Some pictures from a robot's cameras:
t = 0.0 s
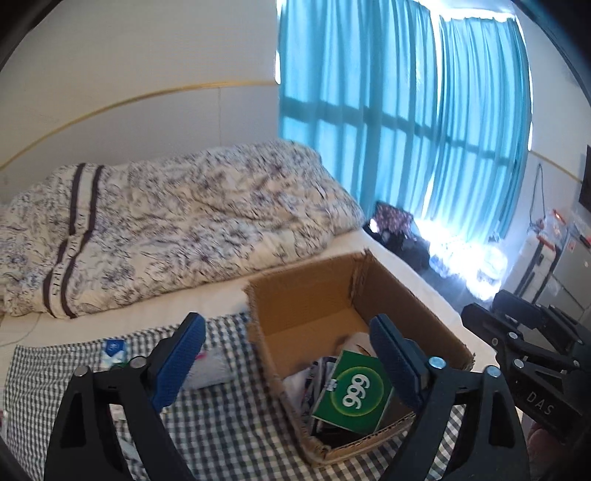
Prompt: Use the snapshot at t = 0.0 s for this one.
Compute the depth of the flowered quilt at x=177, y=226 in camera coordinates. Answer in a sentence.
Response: Relative to the camera, the flowered quilt at x=177, y=226 sits at a depth of 648 mm.

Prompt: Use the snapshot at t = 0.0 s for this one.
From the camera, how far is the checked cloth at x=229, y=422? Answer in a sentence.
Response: The z-distance from the camera to the checked cloth at x=229, y=422 is 279 mm.

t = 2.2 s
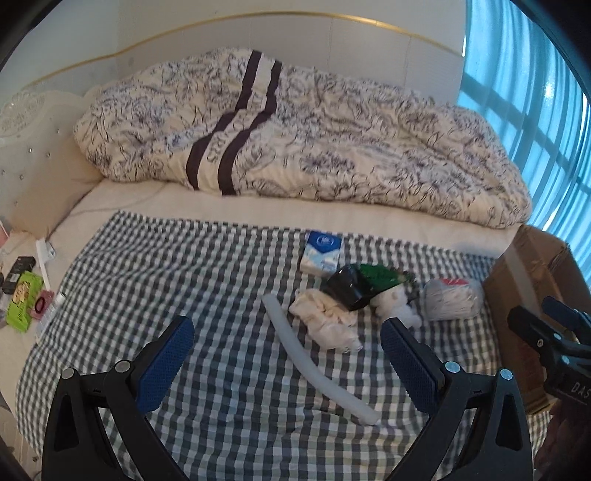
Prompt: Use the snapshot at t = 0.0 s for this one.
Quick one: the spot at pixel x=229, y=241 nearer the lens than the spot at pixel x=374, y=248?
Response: yes

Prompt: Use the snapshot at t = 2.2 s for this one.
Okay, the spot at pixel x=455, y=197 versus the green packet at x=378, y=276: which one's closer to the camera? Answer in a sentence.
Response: When the spot at pixel x=455, y=197 and the green packet at x=378, y=276 are compared by distance to the camera, the closer is the green packet at x=378, y=276.

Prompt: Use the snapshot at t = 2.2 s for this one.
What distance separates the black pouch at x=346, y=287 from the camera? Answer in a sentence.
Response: Seen from the camera, the black pouch at x=346, y=287 lies at a depth of 264 mm.

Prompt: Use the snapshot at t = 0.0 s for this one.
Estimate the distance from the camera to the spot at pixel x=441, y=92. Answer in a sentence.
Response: Seen from the camera, the spot at pixel x=441, y=92 lies at a depth of 1337 mm.

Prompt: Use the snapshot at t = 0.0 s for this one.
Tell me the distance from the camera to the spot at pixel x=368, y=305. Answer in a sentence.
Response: The depth of the spot at pixel x=368, y=305 is 416 mm.

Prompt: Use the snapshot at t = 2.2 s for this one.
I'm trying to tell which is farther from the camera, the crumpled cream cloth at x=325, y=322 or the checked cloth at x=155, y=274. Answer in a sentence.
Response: Of the crumpled cream cloth at x=325, y=322 and the checked cloth at x=155, y=274, the more distant from the viewpoint is the checked cloth.

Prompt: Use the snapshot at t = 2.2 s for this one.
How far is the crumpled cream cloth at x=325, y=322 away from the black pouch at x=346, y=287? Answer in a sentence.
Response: The direct distance between the crumpled cream cloth at x=325, y=322 and the black pouch at x=346, y=287 works out to 48 mm.

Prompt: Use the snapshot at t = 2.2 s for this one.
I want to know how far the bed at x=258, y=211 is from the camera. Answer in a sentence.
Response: Measured from the camera, the bed at x=258, y=211 is 447 mm away.

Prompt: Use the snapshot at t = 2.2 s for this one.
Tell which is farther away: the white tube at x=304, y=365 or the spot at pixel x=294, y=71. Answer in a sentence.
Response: Of the white tube at x=304, y=365 and the spot at pixel x=294, y=71, the one with the larger depth is the spot at pixel x=294, y=71.

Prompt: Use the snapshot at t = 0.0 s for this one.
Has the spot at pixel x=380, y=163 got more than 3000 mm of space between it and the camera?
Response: no

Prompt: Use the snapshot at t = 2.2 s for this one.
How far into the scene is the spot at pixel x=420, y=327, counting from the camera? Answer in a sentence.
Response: Seen from the camera, the spot at pixel x=420, y=327 lies at a depth of 268 mm.

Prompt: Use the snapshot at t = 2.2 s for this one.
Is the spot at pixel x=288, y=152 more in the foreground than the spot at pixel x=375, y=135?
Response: yes

